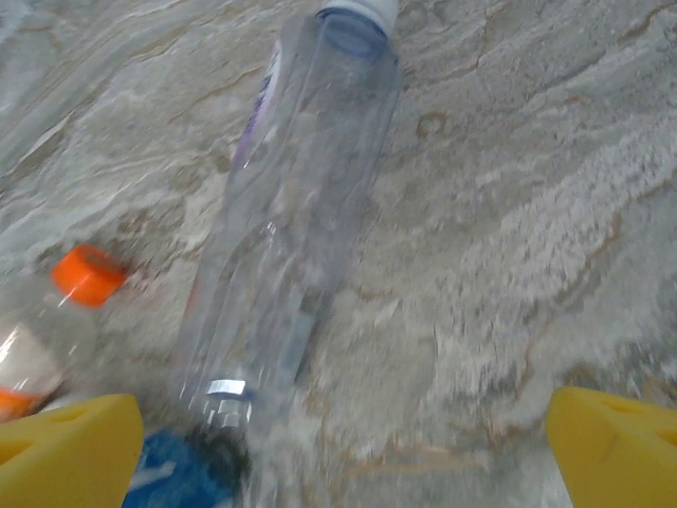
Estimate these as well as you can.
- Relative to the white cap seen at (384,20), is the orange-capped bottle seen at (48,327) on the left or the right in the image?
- Left
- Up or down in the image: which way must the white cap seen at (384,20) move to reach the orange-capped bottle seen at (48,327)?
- Down
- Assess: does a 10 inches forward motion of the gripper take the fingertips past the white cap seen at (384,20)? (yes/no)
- Yes
